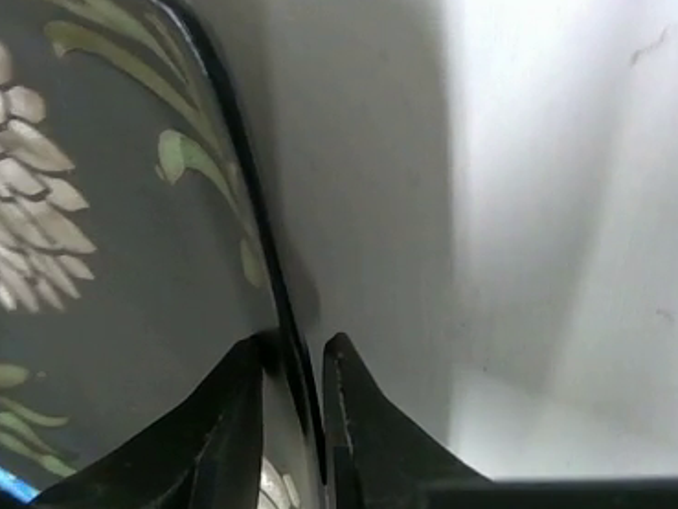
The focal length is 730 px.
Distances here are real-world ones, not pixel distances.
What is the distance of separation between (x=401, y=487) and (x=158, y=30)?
91 mm

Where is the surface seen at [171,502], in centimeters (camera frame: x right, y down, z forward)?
(-1.6, 2.4, 7.0)

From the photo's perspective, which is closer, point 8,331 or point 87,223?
point 87,223

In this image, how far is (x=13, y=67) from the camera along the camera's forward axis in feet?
0.48

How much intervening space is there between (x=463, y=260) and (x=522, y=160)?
0.03 metres

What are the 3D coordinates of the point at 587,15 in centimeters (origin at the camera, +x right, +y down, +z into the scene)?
(3.5, -3.4, 10.4)

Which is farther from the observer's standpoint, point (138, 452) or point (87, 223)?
point (87, 223)

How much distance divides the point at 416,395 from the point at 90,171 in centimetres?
8.9

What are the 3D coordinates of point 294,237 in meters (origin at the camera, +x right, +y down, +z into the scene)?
(-0.010, -0.004, 0.158)

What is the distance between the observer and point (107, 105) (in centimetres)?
14.2

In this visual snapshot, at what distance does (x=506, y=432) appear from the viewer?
0.16m

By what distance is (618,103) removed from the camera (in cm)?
10.9

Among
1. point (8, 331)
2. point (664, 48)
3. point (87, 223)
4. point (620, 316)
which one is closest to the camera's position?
point (664, 48)

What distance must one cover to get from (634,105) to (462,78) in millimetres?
27

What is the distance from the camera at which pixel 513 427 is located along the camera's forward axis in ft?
0.53

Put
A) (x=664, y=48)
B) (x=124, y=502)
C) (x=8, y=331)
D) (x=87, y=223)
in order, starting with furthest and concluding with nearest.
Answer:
(x=8, y=331) → (x=87, y=223) → (x=664, y=48) → (x=124, y=502)

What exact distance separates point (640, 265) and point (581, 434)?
4.6cm

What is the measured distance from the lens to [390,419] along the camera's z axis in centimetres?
9.9

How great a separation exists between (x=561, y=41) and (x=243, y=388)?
7.1 cm

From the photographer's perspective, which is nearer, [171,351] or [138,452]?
[138,452]

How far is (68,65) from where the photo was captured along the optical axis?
140mm

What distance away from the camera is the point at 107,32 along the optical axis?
0.431ft

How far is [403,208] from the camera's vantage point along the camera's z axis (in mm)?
139
